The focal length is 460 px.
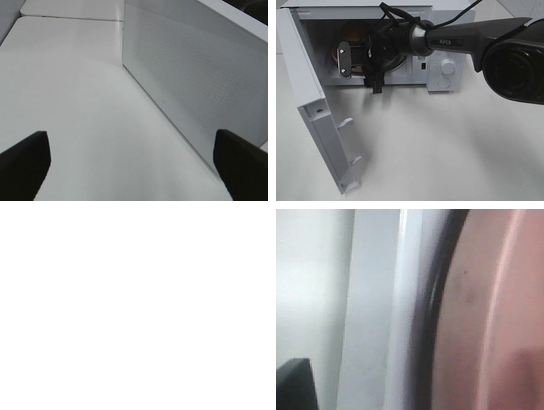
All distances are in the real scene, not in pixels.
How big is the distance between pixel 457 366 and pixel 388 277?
0.037 meters

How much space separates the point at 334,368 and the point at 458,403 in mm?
73

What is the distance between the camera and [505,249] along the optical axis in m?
0.096

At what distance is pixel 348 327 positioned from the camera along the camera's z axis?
0.478 feet

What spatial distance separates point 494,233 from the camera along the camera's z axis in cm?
10.1

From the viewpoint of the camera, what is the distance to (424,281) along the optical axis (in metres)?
0.131

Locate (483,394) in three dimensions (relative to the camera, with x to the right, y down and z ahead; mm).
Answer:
(15, 18, 97)

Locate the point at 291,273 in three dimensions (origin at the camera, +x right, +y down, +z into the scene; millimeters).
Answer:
(-39, -12, 154)

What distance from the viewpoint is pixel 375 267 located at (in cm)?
13.4

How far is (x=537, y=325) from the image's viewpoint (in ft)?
0.530

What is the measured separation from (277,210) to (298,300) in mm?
30

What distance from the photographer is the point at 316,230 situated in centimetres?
15.8

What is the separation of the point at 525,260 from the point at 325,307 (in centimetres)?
7.1

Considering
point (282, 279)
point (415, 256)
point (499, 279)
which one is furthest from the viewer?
point (282, 279)

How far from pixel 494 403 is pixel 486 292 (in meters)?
0.066

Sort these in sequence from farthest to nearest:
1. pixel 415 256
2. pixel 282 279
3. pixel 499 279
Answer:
1. pixel 282 279
2. pixel 415 256
3. pixel 499 279

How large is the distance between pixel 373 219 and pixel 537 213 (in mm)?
59

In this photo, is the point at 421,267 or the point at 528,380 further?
the point at 528,380

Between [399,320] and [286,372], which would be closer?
[286,372]

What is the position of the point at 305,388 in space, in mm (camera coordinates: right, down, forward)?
(-27, 20, 124)

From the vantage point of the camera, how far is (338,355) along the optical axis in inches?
6.58

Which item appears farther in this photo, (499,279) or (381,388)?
(381,388)

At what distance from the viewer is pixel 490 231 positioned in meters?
0.103
